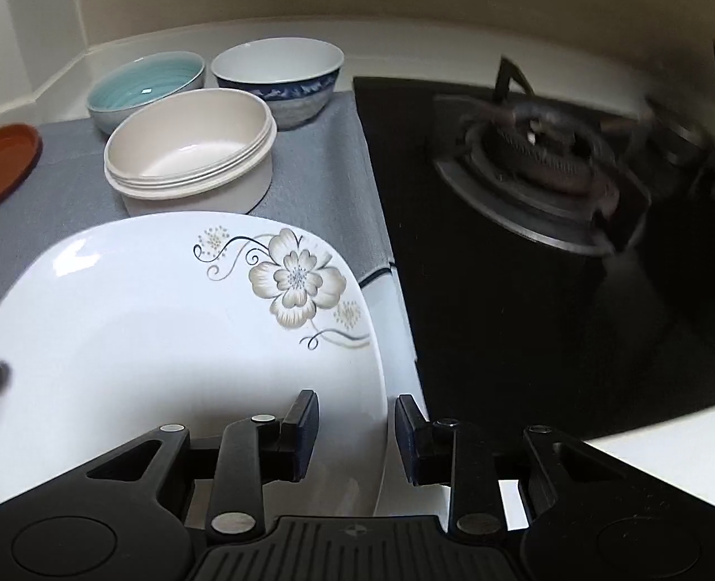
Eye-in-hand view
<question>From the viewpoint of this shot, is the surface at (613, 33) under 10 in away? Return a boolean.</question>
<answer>false</answer>
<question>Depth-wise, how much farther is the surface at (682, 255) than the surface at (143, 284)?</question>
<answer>4.5 in</answer>
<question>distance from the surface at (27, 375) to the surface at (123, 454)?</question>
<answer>5.4 in</answer>
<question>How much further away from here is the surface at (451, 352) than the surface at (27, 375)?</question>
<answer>2.9 in</answer>
